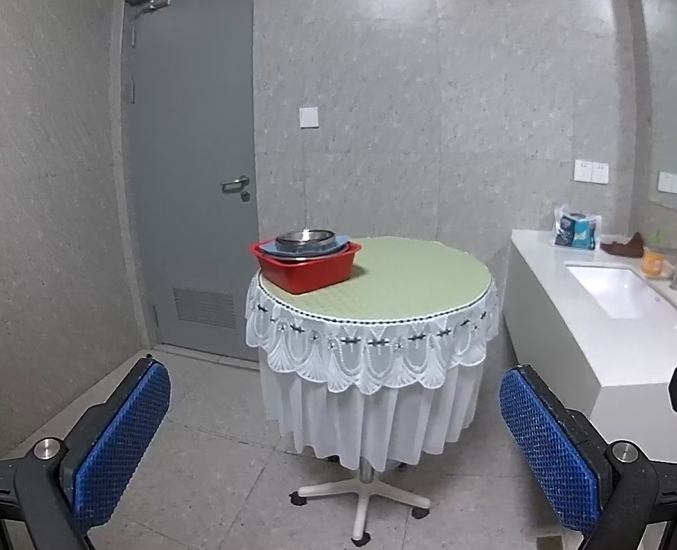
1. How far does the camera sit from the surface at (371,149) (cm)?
about 162.9 cm
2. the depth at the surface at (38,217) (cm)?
about 147.4 cm
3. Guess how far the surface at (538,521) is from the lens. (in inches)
about 43.1 in
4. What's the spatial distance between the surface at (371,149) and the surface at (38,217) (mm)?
about 1571 mm
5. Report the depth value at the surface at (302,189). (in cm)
about 176.1 cm
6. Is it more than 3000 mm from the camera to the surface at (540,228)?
no
